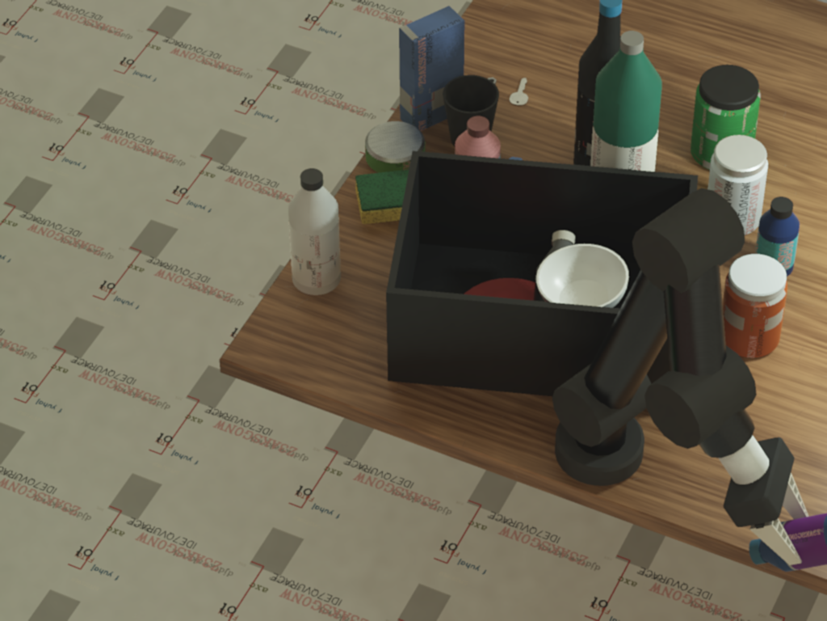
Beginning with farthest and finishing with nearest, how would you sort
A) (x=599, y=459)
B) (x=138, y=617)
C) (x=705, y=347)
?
(x=138, y=617) → (x=599, y=459) → (x=705, y=347)

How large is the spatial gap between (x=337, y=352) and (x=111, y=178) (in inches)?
53.87

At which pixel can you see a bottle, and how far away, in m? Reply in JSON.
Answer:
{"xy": [803, 542], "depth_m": 3.040}

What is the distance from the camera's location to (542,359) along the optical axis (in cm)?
334.2

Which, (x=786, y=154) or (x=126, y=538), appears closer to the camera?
(x=786, y=154)

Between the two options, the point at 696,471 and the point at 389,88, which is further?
the point at 389,88

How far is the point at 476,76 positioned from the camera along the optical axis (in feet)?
12.079

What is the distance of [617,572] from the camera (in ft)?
13.455

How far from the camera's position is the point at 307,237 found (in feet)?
11.273

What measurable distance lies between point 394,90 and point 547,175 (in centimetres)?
144.6

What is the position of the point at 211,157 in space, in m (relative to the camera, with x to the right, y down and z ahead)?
(-0.368, -0.279, 4.741)

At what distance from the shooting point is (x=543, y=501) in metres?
4.197

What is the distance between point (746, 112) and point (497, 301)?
540 mm

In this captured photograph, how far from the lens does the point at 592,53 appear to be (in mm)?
3520

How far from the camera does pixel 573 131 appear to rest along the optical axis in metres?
3.731

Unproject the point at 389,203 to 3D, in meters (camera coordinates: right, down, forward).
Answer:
(-0.033, -0.148, 3.590)

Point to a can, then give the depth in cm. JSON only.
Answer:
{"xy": [392, 145], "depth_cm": 366.3}

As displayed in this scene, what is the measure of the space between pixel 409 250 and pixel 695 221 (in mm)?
640

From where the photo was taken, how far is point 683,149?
370.5 centimetres
